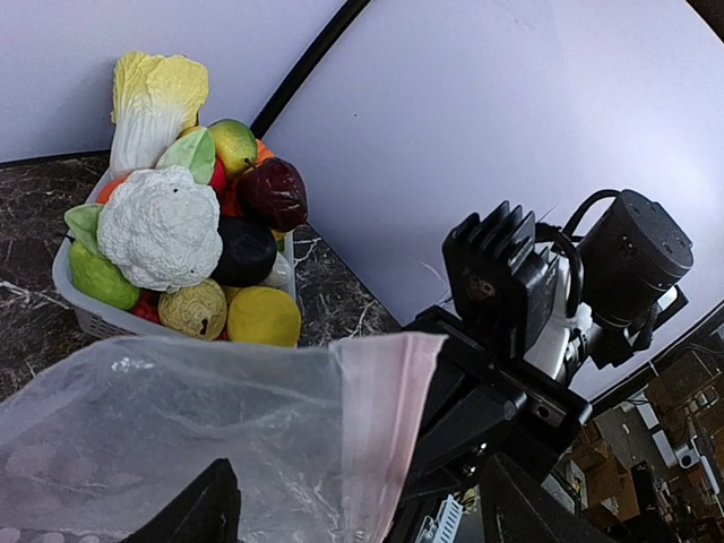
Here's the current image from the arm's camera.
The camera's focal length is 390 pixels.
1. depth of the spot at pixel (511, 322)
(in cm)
I'd estimate 13.3 cm.
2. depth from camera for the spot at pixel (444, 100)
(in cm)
The depth is 71.5 cm.
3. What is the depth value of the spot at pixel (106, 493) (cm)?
Estimated at 25.3 cm.
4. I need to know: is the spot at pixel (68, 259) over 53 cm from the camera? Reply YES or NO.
NO.
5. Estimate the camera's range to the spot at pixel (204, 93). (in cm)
About 46.9 cm from the camera.
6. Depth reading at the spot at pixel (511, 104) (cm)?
About 66.2 cm.
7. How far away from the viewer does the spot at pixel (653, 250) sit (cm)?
I'd say 14.6 cm.
